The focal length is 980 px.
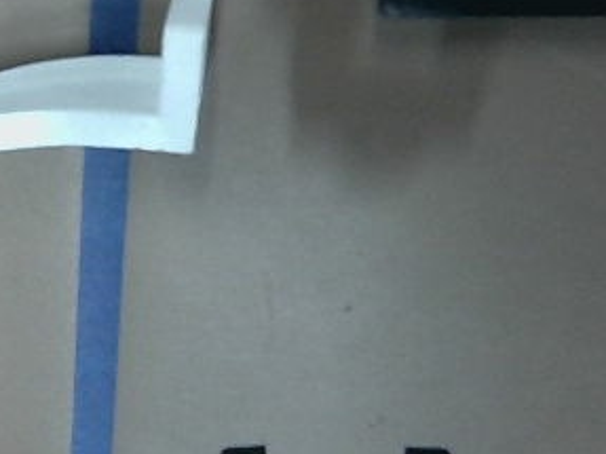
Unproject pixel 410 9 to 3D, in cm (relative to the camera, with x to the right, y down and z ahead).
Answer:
(2.0, -4.1, 18.1)

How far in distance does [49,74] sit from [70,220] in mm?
37

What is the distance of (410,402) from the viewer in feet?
0.777

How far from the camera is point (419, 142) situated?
0.675ft

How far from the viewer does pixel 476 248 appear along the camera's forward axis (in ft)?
0.712

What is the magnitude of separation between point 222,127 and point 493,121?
56mm

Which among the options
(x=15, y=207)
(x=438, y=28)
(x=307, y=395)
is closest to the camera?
(x=438, y=28)

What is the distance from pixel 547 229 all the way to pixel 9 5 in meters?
0.123

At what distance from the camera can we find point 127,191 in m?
0.212

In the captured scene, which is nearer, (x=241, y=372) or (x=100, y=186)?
(x=100, y=186)

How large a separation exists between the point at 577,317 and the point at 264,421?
77mm

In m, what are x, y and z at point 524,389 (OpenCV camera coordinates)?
(0.052, 0.038, 0.235)

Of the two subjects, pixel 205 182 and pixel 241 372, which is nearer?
pixel 205 182

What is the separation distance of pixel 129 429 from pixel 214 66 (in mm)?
97

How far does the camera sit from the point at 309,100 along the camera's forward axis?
201mm

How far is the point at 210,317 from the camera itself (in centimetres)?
22.7

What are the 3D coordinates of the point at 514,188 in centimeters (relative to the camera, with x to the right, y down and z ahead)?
(4.5, -0.8, 21.0)

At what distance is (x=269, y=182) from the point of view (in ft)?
0.691

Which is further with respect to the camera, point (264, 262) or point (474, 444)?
point (474, 444)

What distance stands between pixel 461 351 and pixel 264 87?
78 mm

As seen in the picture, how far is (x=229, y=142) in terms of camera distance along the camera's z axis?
206 millimetres

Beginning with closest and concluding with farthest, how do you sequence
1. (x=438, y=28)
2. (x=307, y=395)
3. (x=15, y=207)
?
(x=438, y=28), (x=15, y=207), (x=307, y=395)

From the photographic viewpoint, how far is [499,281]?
0.725 feet
